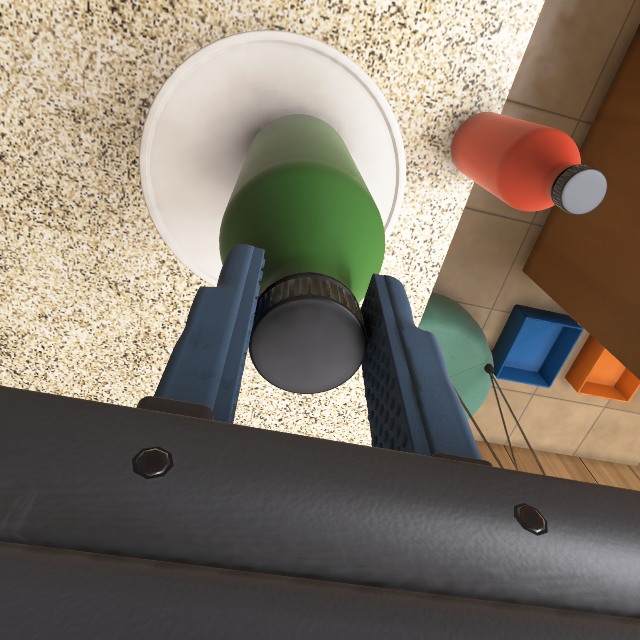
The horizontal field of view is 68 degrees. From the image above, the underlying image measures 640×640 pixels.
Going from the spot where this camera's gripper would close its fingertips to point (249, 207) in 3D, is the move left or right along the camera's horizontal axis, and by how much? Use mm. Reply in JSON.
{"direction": "left", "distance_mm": 24}

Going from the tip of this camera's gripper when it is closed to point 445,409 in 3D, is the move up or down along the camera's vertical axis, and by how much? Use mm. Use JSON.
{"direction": "down", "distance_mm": 29}

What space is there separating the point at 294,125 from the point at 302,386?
0.175m

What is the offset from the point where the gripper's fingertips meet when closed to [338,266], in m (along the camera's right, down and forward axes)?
(0.009, -0.007, 0.006)

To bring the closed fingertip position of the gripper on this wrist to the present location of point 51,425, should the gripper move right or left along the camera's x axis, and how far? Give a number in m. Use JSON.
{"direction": "left", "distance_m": 0.031}

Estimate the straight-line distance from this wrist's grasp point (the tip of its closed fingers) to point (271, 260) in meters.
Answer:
0.018

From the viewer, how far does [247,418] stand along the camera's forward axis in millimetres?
709

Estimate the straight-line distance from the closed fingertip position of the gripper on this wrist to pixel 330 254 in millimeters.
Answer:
14

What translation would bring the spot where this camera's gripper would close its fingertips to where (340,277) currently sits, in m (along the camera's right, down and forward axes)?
(0.009, -0.004, 0.004)

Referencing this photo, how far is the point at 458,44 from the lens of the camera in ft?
1.593

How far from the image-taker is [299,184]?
0.172m

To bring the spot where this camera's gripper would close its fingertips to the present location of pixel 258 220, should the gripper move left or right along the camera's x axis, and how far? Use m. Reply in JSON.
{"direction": "left", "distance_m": 0.020}

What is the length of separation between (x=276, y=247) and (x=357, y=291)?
1.37 inches

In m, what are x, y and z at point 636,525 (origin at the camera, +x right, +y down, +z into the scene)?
(0.046, 0.030, 0.068)

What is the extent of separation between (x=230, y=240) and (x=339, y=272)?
0.161 feet

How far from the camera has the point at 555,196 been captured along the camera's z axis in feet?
1.147

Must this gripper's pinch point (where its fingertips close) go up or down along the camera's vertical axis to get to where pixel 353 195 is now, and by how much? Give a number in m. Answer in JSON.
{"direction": "up", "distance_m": 0.036}

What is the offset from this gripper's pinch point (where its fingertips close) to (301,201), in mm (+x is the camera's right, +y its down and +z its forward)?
(-4, -32, 16)

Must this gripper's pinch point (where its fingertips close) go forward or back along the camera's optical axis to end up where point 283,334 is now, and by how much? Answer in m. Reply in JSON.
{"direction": "back", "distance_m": 0.021}

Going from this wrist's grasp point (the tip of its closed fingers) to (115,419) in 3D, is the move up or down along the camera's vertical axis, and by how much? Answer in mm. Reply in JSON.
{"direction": "down", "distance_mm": 23}
